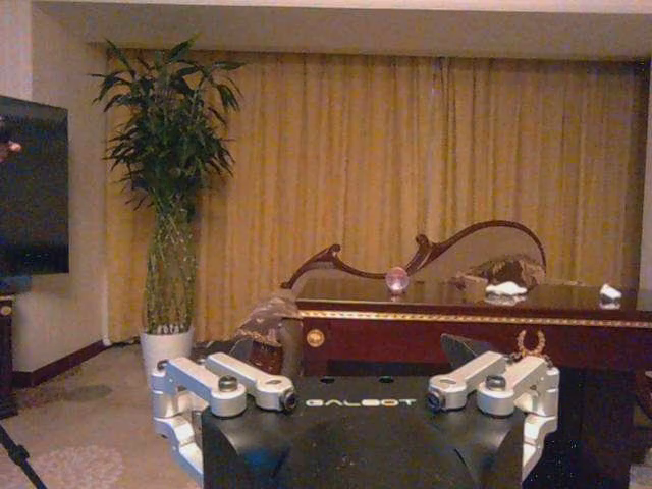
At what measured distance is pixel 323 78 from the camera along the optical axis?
307.8 cm

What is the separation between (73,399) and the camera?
7.341 feet

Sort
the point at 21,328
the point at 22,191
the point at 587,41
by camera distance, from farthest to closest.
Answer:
the point at 587,41, the point at 21,328, the point at 22,191

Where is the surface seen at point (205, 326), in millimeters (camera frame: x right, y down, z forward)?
(-956, 605, 3164)

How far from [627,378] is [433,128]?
7.193 feet

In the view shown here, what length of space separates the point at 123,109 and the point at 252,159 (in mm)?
1036

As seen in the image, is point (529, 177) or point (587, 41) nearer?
point (587, 41)

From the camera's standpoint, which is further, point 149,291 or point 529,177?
point 529,177

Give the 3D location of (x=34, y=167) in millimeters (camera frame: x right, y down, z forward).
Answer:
(-1545, -435, 2106)

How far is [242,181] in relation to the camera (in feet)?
10.218

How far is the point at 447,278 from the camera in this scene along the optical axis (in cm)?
247.5

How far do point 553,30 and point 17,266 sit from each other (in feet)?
11.072

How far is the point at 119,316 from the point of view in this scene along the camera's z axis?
123.53 inches

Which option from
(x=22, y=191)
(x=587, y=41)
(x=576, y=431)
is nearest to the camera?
(x=576, y=431)

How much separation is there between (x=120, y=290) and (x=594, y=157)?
384.4cm

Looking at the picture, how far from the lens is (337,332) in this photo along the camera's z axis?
1.012 m

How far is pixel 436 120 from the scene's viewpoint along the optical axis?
3.090 meters

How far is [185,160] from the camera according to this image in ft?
7.837

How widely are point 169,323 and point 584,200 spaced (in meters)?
3.182

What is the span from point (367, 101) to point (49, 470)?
2891mm

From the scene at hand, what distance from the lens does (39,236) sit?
213.7 centimetres

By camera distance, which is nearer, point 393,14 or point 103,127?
point 393,14

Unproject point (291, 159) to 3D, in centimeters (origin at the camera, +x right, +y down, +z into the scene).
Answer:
(-26.8, -69.9, 310.4)
